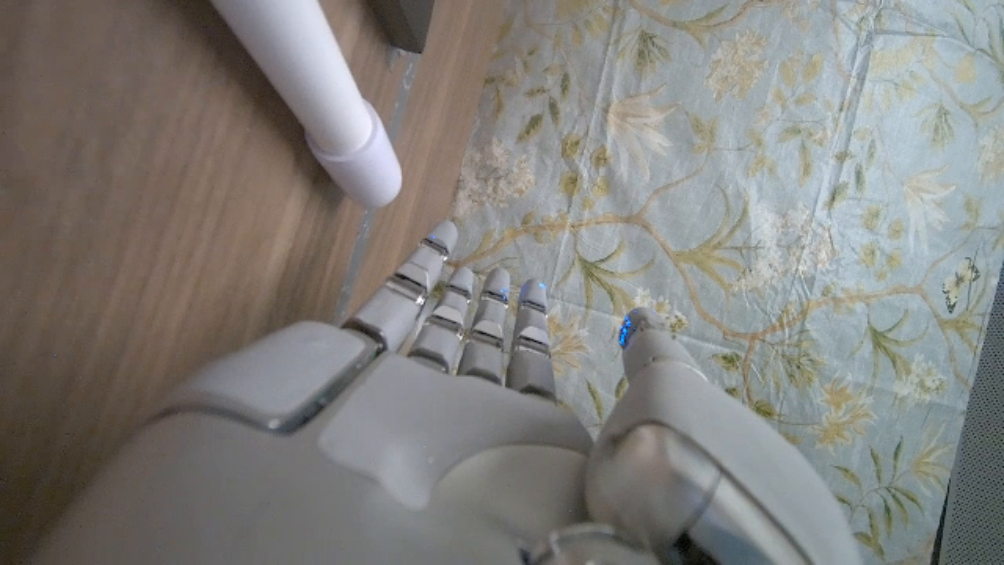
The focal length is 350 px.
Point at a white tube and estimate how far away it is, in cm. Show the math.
Location: (339, 116)
Opposite edges: (290, 108), (348, 68)
Span in pixels = √((348 − 290)² + (108 − 68)²) = 70 px
Real span ≈ 2.6 cm
Depth = focal length × real span / span in pixels = 350 × 2.6 / 70 = 13.0 cm
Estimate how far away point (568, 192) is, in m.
0.50
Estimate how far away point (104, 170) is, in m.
0.09
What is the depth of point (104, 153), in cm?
9.2
